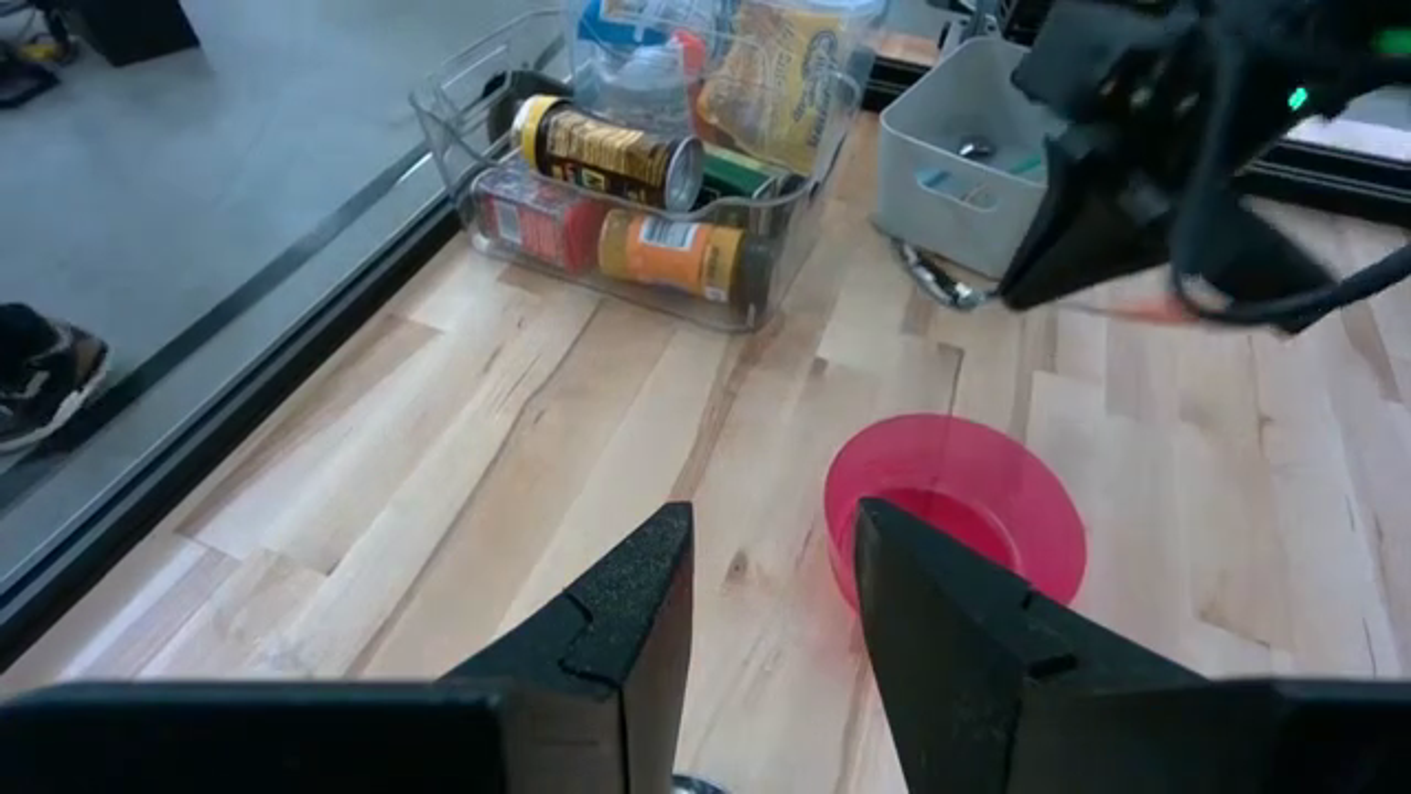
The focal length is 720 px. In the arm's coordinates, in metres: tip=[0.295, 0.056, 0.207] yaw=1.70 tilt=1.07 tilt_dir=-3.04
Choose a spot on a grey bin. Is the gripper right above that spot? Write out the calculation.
Grey bin: pixel (957, 206)
Where the gripper would land: below the picture
Gap right in the picture ≈ 0.159 m
Gap up in the picture ≈ 0.351 m
Picture right, in the arm's axes = (cos(yaw), sin(yaw)) = (cos(1.70), sin(1.70)) = (-0.129, 0.992)
Picture up, in the arm's axes = (-sin(yaw), cos(yaw)) = (-0.992, -0.129)
Move = gap right × picture right + gap up × picture up = 0.159 × (-0.129, 0.992) + 0.351 × (-0.992, -0.129) = (-0.369, 0.112) m
New position = tip + move = (0.295, 0.056) + (-0.369, 0.112) = (-0.074, 0.168) m
Distance to move = √((-0.369)² + 0.112²) = 0.386 m
Lined up (within 0.02 m)? 0.386 ≥ 0.02, so no
